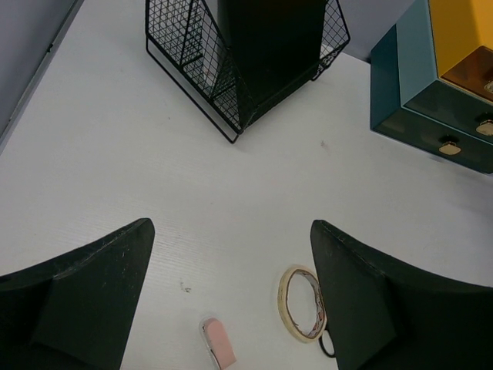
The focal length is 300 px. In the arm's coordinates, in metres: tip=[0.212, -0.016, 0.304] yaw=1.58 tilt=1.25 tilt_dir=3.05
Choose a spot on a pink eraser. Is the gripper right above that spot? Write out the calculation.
Pink eraser: at (217, 342)
Spot straight below the gripper: (173, 272)
Gap right in the image ≈ 0.058 m
Gap up in the image ≈ -0.085 m
Image right, in the arm's axes = (cos(yaw), sin(yaw)) = (cos(1.58), sin(1.58)) = (-0.009, 1.000)
Image up, in the arm's axes = (-sin(yaw), cos(yaw)) = (-1.000, -0.009)
Move = gap right * image right + gap up * image up = 0.058 * (-0.009, 1.000) + (-0.085) * (-1.000, -0.009) = (0.084, 0.059) m
Goal = tip + move = (0.212, -0.016) + (0.084, 0.059) = (0.296, 0.043) m
Distance to move = sqrt(0.084^2 + 0.059^2) = 0.103 m
Lined up (within 0.02 m)? 0.103 >= 0.02, so no
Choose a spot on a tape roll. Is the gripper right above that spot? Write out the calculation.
Tape roll: at (300, 312)
Spot straight below the gripper: (173, 272)
Gap right in the image ≈ 0.193 m
Gap up in the image ≈ -0.052 m
Image right, in the arm's axes = (cos(yaw), sin(yaw)) = (cos(1.58), sin(1.58)) = (-0.009, 1.000)
Image up, in the arm's axes = (-sin(yaw), cos(yaw)) = (-1.000, -0.009)
Move = gap right * image right + gap up * image up = 0.193 * (-0.009, 1.000) + (-0.052) * (-1.000, -0.009) = (0.050, 0.193) m
Goal = tip + move = (0.212, -0.016) + (0.050, 0.193) = (0.262, 0.177) m
Distance to move = sqrt(0.050^2 + 0.193^2) = 0.199 m
Lined up (within 0.02 m)? 0.199 >= 0.02, so no
